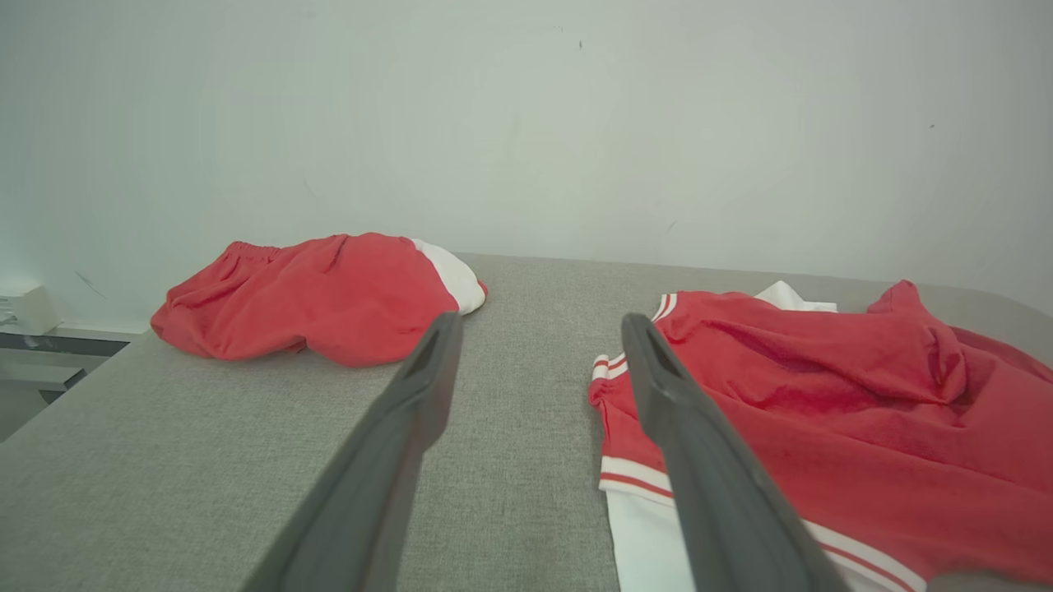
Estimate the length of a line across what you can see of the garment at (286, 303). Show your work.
True size ≈ 27.4 cm
Edges: (158, 311), (486, 293)
Size in pixels = √((486 − 158)² + (311 − 293)²) = 328 px
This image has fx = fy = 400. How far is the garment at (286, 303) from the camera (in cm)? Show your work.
Distance from the camera = focal length × true size ÷ size in pixels = 400 × 27.4 ÷ 328 = 33.4 cm
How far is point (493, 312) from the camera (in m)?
0.36
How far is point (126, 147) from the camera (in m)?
0.60
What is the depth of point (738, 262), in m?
0.70
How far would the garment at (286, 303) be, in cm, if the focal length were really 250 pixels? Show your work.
Distance from the camera = focal length × true size ÷ size in pixels = 250 × 27.4 ÷ 328 = 20.9 cm
